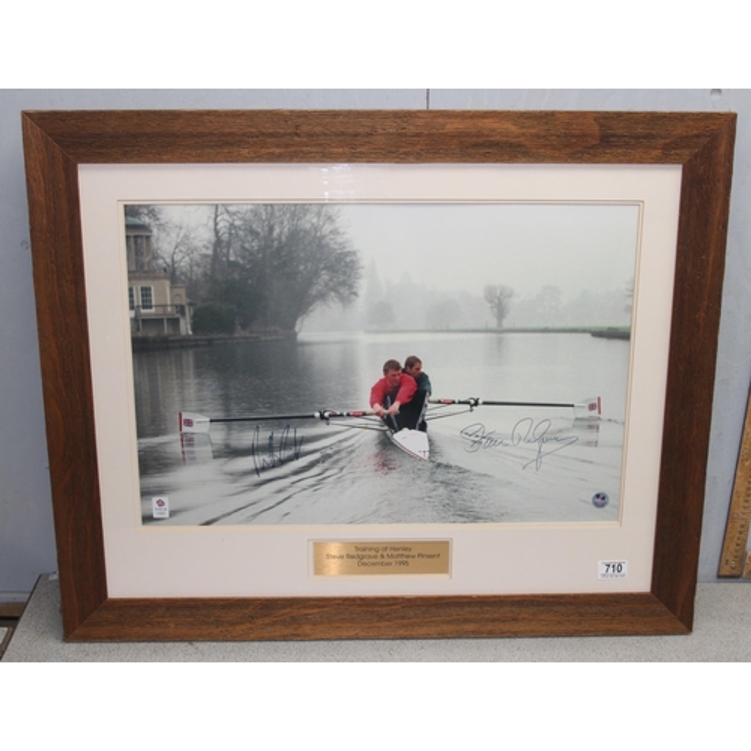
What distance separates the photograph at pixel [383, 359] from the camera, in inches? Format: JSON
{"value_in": 40.5}
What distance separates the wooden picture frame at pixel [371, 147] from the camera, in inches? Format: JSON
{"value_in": 38.1}
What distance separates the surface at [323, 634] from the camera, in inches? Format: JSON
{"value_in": 41.3}
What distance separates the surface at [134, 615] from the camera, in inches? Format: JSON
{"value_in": 41.0}
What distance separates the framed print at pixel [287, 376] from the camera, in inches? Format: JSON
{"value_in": 40.5}
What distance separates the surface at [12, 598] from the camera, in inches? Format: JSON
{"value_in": 46.2}
